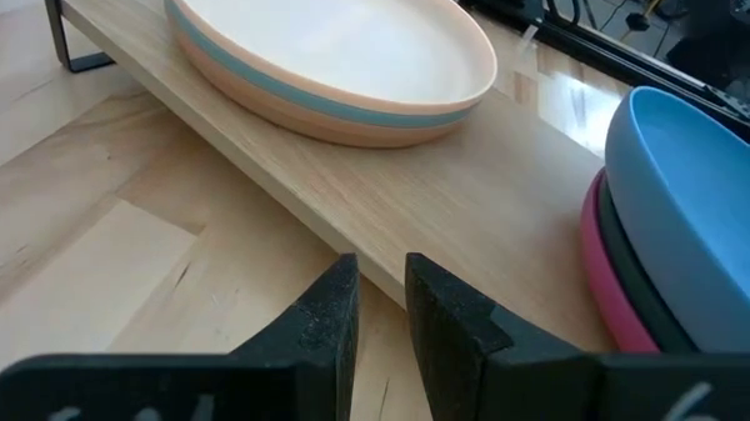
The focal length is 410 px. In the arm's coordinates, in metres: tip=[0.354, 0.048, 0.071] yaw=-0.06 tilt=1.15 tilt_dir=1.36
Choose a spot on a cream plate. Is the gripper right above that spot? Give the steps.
Cream plate: at (324, 34)
Spot straight below the gripper: (308, 377)
Gap right in the picture ≈ -0.021 m (measured in the arm's xy plane; from this camera angle, the point appears right of the landing spot)
Gap up in the picture ≈ 0.173 m
Picture right, in the arm's axes = (cos(yaw), sin(yaw)) = (cos(-0.06), sin(-0.06)) = (0.998, -0.060)
Picture up, in the arm's axes = (-sin(yaw), cos(yaw)) = (0.060, 0.998)
Move = gap right × picture right + gap up × picture up = -0.021 × (0.998, -0.060) + 0.173 × (0.060, 0.998) = (-0.011, 0.174) m
Target = tip + move = (0.354, 0.048) + (-0.011, 0.174) = (0.343, 0.222) m
Length of the move = √((-0.011)² + 0.174²) = 0.174 m
Lined up (within 0.02 m)? 0.174 ≥ 0.02, so no
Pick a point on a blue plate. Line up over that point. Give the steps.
Blue plate: at (688, 185)
Spot straight below the gripper: (308, 377)
Gap right in the picture ≈ 0.189 m
Gap up in the picture ≈ 0.100 m
Picture right, in the arm's axes = (cos(yaw), sin(yaw)) = (cos(-0.06), sin(-0.06)) = (0.998, -0.060)
Picture up, in the arm's axes = (-sin(yaw), cos(yaw)) = (0.060, 0.998)
Move = gap right × picture right + gap up × picture up = 0.189 × (0.998, -0.060) + 0.100 × (0.060, 0.998) = (0.195, 0.088) m
Target = tip + move = (0.354, 0.048) + (0.195, 0.088) = (0.549, 0.136) m
Length of the move = √(0.195² + 0.088²) = 0.214 m
Lined up already (within 0.02 m)? 0.214 ≥ 0.02, so no
